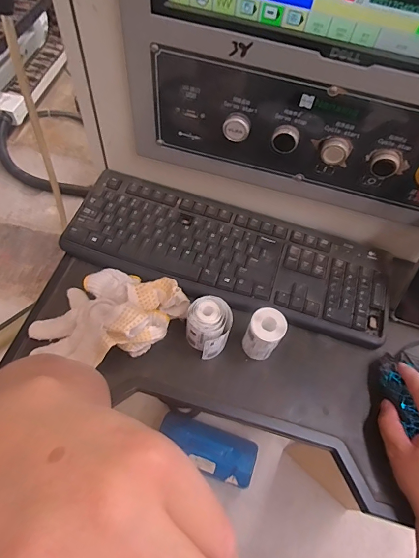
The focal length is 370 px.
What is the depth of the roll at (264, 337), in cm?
43.6
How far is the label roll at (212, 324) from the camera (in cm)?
43.5
